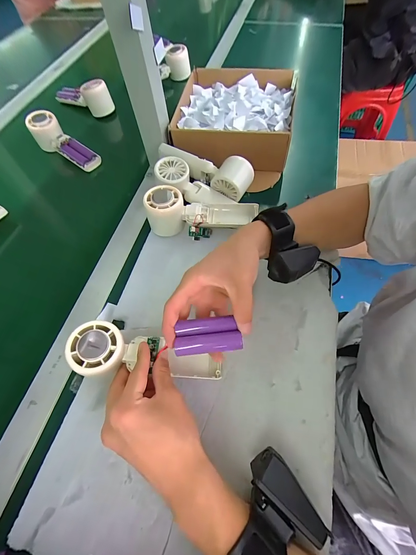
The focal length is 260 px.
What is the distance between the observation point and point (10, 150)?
617 millimetres

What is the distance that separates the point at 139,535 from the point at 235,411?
13.7 centimetres

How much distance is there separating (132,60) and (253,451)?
0.488m

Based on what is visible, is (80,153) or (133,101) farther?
(80,153)

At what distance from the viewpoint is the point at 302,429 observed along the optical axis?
0.267 m

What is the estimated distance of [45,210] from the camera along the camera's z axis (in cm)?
73.4

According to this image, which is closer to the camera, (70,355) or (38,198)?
(70,355)

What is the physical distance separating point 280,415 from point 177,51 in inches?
30.69

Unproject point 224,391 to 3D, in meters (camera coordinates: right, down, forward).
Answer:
(0.019, 0.128, 0.288)

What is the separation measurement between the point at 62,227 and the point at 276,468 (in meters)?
0.815

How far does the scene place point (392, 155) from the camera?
3.530 ft

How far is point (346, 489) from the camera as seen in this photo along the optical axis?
1.220 feet

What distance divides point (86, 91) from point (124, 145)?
0.128 metres

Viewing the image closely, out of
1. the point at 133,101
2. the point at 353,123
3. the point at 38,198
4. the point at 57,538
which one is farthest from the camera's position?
the point at 353,123

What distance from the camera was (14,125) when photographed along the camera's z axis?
0.590 m

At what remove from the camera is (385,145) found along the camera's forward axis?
1081mm

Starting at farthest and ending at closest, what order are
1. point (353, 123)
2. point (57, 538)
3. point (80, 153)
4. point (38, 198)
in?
point (353, 123)
point (38, 198)
point (80, 153)
point (57, 538)

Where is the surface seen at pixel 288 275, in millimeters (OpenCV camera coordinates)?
(88, -2, 278)

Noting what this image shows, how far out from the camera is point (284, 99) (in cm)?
46.7

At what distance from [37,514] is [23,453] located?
6.1 cm

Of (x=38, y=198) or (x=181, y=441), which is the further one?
(x=38, y=198)

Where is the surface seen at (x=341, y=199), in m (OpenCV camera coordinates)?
(0.176, -0.103, 0.336)

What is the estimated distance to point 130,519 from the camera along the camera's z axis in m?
0.239
